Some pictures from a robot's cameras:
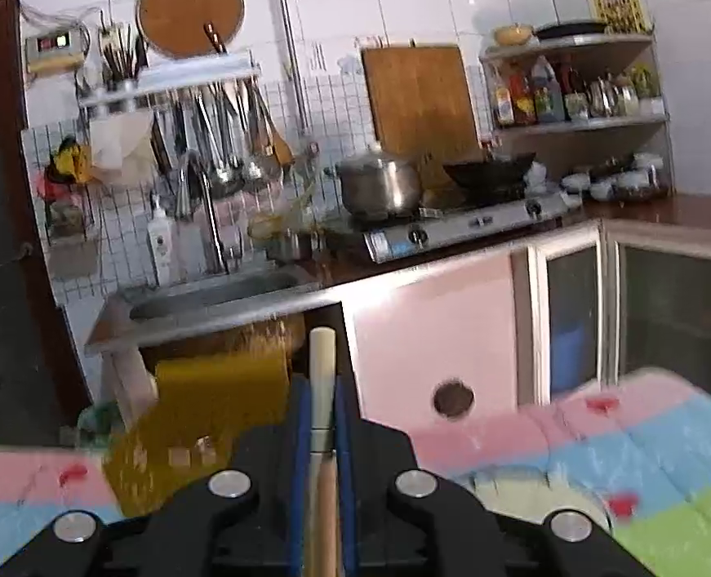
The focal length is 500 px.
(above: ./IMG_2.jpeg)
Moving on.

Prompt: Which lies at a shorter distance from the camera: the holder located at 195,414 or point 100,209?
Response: holder located at 195,414

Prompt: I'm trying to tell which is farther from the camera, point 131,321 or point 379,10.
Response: point 379,10

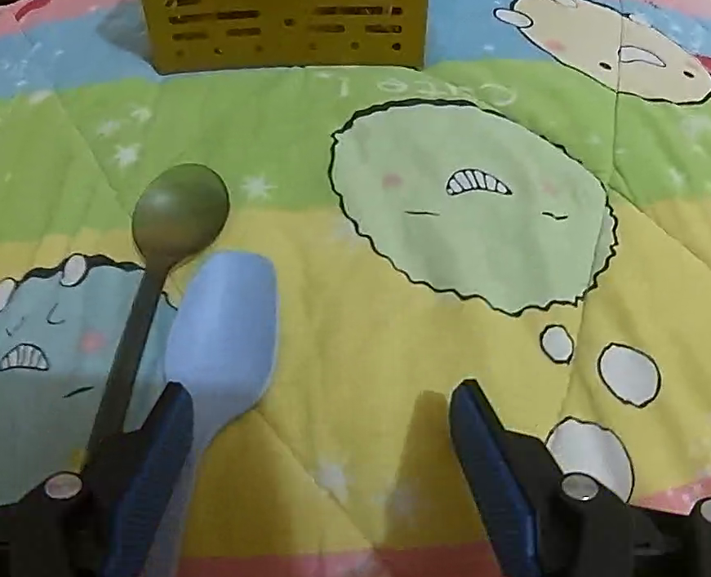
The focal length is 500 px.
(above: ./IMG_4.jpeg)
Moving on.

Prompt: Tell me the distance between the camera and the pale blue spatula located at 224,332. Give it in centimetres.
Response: 14

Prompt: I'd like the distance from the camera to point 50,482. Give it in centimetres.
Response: 7

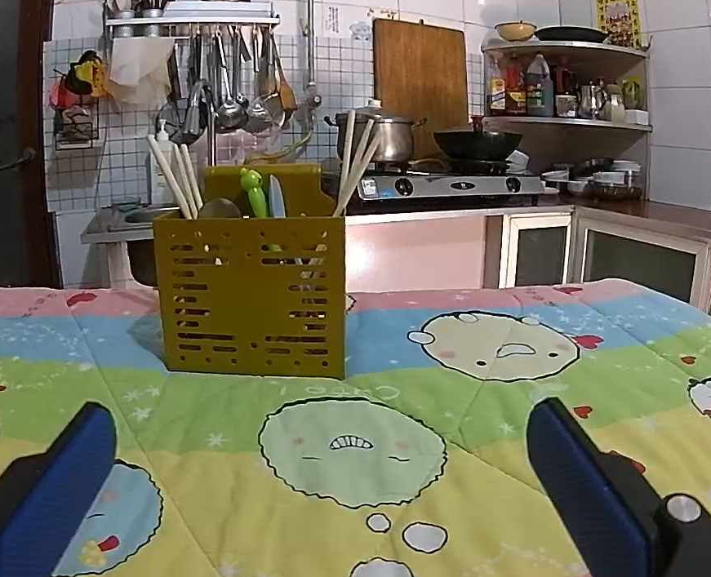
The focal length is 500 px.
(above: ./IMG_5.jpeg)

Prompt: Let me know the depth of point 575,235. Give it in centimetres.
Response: 164

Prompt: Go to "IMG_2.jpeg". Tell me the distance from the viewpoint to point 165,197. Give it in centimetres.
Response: 151

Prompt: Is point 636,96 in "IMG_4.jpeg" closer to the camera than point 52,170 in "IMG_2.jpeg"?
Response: Yes

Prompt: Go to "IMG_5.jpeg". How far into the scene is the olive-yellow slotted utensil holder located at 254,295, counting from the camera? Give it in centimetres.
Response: 39

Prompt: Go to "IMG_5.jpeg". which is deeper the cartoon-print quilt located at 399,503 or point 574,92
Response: point 574,92

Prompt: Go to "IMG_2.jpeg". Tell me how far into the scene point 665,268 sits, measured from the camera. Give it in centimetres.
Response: 131

